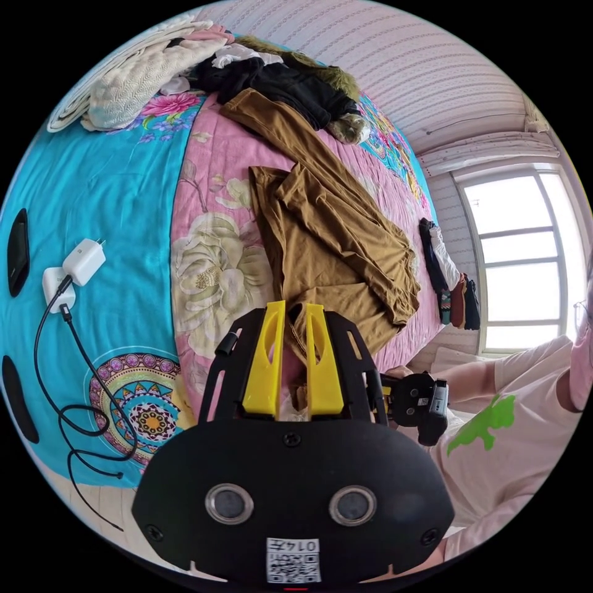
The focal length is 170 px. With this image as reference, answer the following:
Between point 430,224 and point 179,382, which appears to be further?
point 430,224

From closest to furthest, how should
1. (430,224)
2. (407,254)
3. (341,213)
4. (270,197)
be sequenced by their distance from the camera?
(270,197) → (341,213) → (407,254) → (430,224)

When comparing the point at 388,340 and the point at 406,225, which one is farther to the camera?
the point at 406,225

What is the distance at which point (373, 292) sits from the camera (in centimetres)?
39.4

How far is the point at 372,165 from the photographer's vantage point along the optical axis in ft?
1.635

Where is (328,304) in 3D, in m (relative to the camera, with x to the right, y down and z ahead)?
(0.056, 0.005, 0.314)

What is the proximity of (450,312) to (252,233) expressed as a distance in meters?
1.240

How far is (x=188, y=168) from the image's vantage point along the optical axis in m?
0.181

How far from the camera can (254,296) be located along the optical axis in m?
0.238

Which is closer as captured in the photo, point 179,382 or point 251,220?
point 179,382

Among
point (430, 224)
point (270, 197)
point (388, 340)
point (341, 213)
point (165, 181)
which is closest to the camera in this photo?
point (165, 181)

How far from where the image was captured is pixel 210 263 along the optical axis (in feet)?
0.692

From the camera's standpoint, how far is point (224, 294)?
0.215m

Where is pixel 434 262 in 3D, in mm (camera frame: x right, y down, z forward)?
(736, -213, 751)

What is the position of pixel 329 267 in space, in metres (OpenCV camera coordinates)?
(0.061, -0.069, 0.332)

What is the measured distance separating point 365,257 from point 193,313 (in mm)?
337

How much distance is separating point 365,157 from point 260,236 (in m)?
0.583

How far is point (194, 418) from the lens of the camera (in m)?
0.178

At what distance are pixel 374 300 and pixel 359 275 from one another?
7.8 centimetres

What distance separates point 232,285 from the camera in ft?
0.732

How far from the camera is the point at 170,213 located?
0.176 meters

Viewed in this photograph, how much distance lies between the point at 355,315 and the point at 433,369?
6.835 feet

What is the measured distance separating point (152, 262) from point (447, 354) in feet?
8.010
